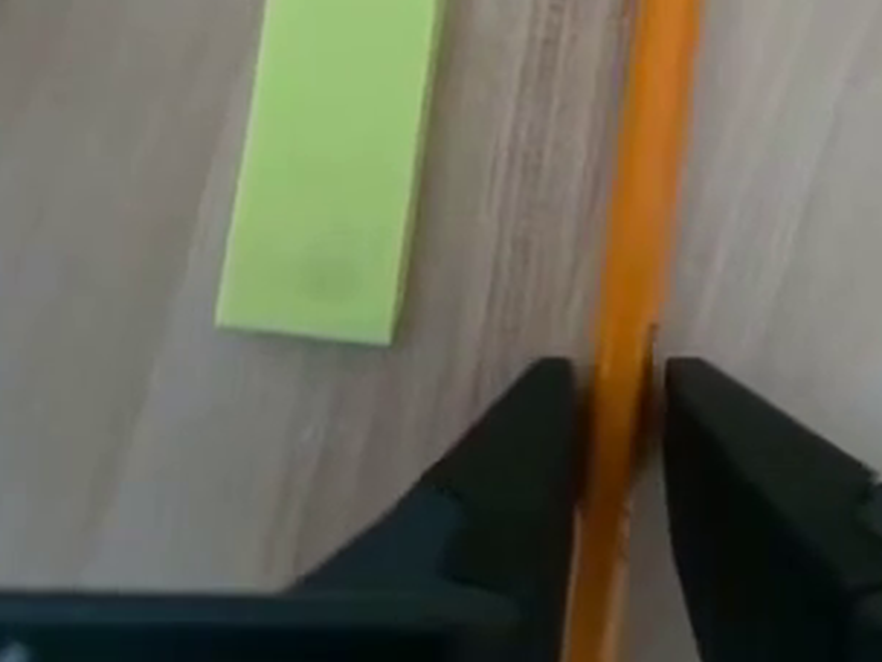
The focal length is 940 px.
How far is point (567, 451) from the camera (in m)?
0.09
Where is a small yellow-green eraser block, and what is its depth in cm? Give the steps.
Position in the image: (335, 137)
Edges: (247, 124), (422, 149)
Span in pixels = sqrt((422 - 247)**2 + (149 - 124)**2) = 177 px
Physical span ~ 1.9 cm
Depth = focal length * physical span / span in pixels = 940 * 1.9 / 177 = 10.1 cm
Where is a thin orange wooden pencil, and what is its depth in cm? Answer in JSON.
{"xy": [660, 85], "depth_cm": 10.1}
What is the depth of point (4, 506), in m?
0.10
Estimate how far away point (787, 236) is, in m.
0.10
